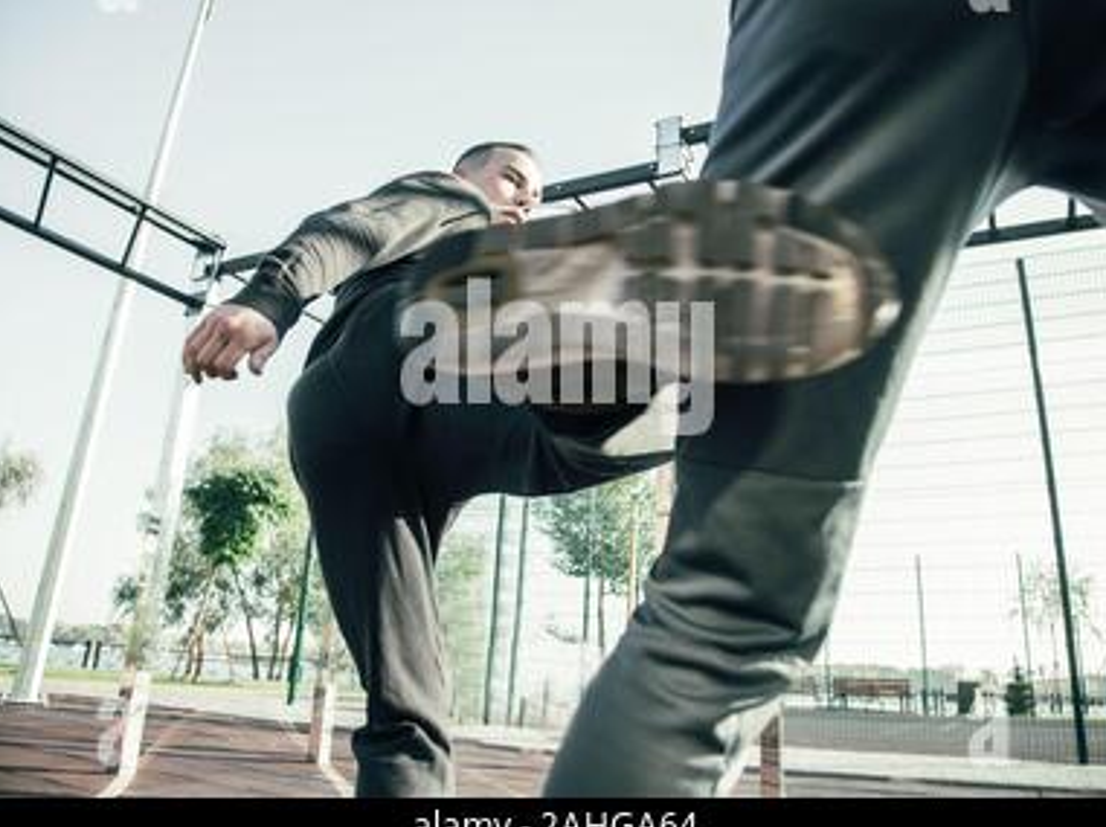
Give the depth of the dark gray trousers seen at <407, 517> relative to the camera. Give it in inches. 57.9in
